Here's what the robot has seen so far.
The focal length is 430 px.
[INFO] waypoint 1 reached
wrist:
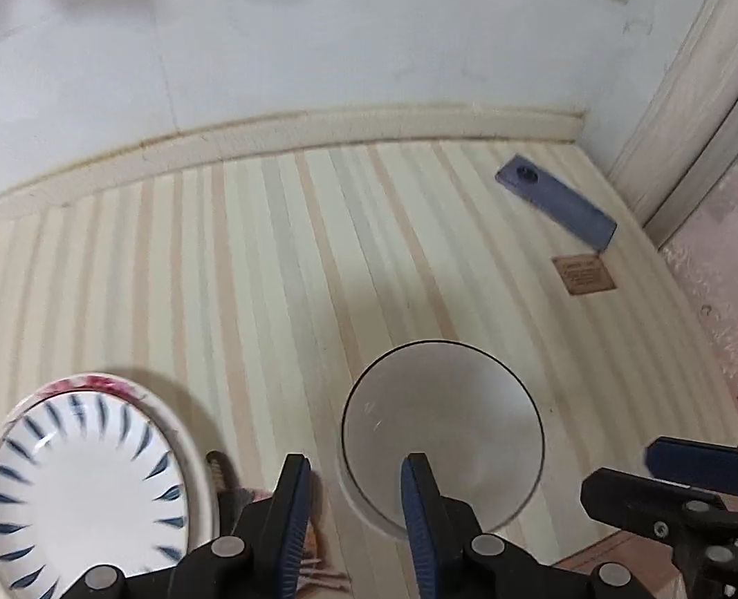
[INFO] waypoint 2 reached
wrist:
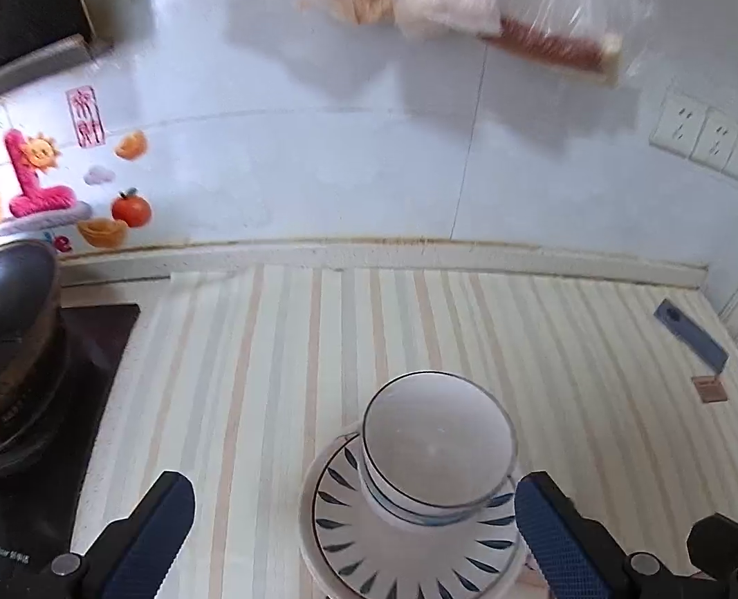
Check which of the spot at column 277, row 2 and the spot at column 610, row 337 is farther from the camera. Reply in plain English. The spot at column 610, row 337 is further away.
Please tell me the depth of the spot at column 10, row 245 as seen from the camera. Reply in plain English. 40.0 cm, roughly.
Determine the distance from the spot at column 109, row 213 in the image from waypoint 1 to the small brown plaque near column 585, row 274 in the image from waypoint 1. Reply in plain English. Straight line: 52.1 cm.
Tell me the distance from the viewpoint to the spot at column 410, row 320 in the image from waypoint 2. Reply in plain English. 53.4 cm or so.
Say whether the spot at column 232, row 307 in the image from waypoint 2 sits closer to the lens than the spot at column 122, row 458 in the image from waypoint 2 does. no
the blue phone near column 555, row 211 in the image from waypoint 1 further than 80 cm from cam no
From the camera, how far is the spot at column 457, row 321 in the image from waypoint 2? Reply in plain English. Roughly 53.9 cm from the viewpoint.
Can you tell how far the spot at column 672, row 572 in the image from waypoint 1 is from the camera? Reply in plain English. I'd estimate 25.0 cm.
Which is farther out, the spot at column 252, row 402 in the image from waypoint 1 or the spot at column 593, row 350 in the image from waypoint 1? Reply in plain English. Probably the spot at column 593, row 350 in the image from waypoint 1.
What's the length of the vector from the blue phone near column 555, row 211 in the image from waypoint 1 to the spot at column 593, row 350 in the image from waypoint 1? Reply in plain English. 17.7 cm
